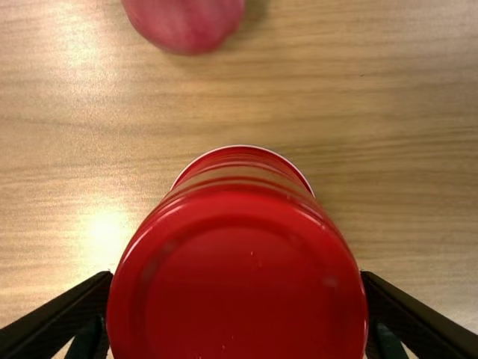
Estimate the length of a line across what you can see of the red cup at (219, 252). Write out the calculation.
Actual size: about 5.6 cm
Endpoints: (124, 252), (350, 252)
Size in pixels = 350 - 124 = 226 px
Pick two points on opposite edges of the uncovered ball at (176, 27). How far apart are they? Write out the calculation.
Actual size: about 5.8 cm
Endpoints: (134, 27), (238, 27)
Size in pixels = 238 - 134 = 104 px
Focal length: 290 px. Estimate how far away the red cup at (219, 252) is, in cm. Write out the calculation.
Distance = focal length * actual size / size in pixels = 290 * 5.6 / 226 = 7.2 cm
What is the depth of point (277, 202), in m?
0.070
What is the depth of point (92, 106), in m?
0.181
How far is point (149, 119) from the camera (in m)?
0.180
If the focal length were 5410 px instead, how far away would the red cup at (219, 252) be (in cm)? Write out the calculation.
Distance = focal length * actual size / size in pixels = 5410 * 5.6 / 226 = 134.1 cm
